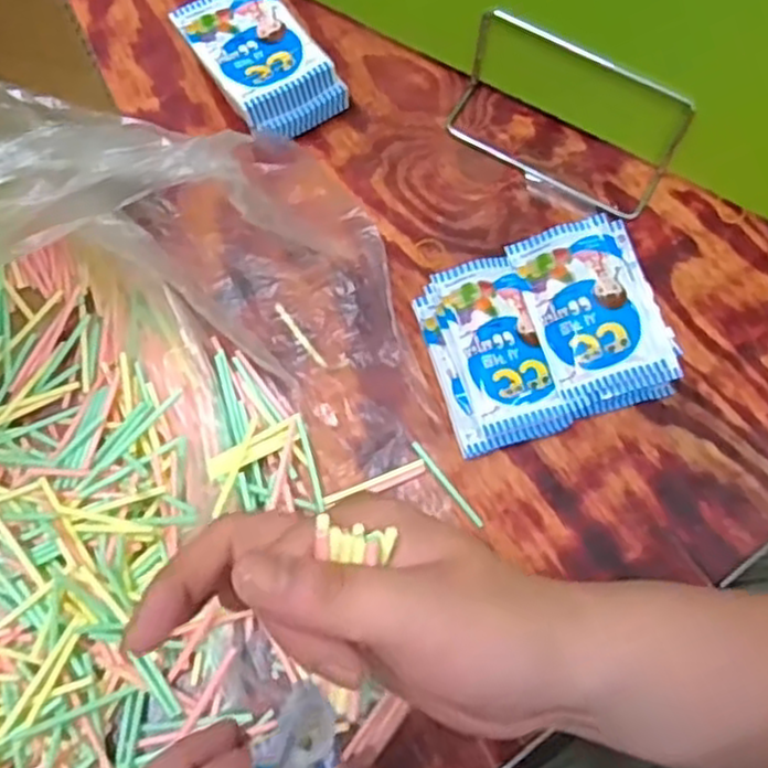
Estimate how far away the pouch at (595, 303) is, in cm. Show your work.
Edge pixels: (561, 225), (632, 404)
Actual span ≈ 11.5 cm
Span in pixels = √((632 - 561)² + (404 - 225)²) = 193 px
Focal length ≈ 820 px
Distance from the camera = focal length × actual span / span in pixels = 820 × 11.5 / 193 = 48.9 cm
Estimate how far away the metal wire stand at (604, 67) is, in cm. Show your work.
Edge pixels: (468, 72), (667, 168)
Actual span ≈ 14.2 cm
Span in pixels = √((667 - 468)² + (168 - 72)²) = 221 px
Distance from the camera = focal length × actual span / span in pixels = 820 × 14.2 / 221 = 52.7 cm
